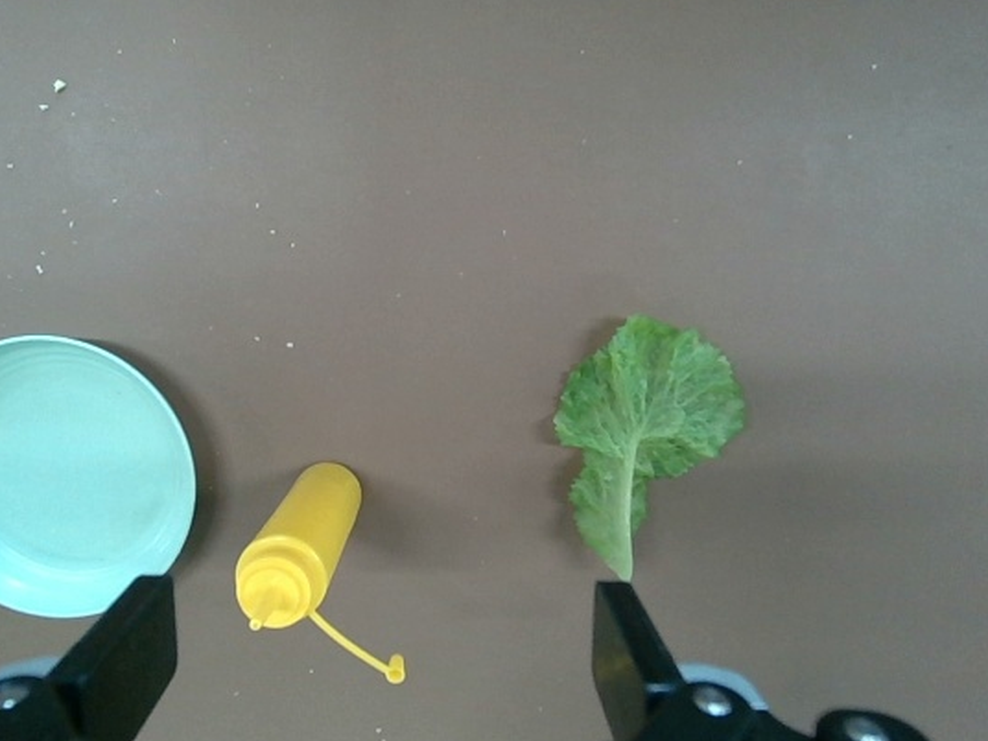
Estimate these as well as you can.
The separation between the fingertips and the green lettuce leaf near (651, 406) measures 34 centimetres.
The estimated depth of the mint-green plate near (50, 470) from the camera is 50 centimetres.
Measured along the approach axis, the fingertips are short of the yellow squeeze bottle near (288, 564) by 18 centimetres.
The TCP must translate sideways to align with the yellow squeeze bottle near (288, 564), by 6 centimetres to the left.
In this image, the mint-green plate near (50, 470) sits on the gripper's left.
